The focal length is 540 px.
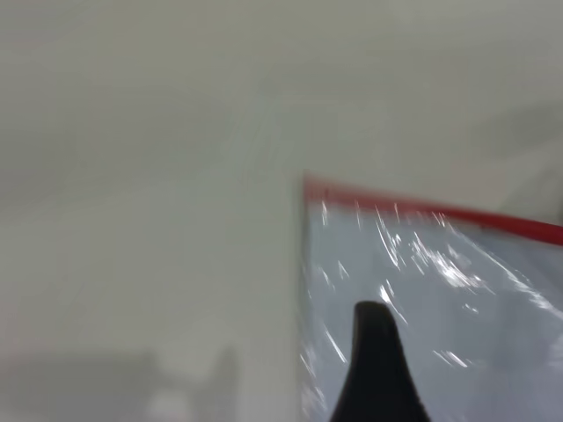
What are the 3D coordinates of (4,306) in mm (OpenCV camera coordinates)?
(-160, 51, 309)

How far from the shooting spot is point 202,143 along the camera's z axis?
37.1cm

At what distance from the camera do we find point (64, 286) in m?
0.32

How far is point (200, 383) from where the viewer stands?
1.078ft

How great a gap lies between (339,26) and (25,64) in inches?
9.05

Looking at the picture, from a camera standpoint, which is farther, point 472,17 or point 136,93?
point 472,17

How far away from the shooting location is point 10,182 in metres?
0.33

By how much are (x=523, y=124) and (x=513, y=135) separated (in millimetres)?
17

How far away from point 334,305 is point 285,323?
0.123ft

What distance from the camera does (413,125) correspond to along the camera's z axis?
0.42 m

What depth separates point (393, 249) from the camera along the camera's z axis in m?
0.39

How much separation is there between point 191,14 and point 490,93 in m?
0.25

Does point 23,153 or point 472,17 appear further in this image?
point 472,17

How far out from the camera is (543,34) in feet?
1.62

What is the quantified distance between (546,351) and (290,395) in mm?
200

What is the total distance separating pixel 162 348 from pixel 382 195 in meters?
0.19

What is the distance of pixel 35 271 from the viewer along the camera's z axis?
31.9cm

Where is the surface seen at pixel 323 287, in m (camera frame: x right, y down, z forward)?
(0.025, 0.048, 0.369)

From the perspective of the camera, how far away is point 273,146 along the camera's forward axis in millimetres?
386

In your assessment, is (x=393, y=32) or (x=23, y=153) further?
(x=393, y=32)

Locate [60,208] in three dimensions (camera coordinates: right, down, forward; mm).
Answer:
(-139, -5, 332)
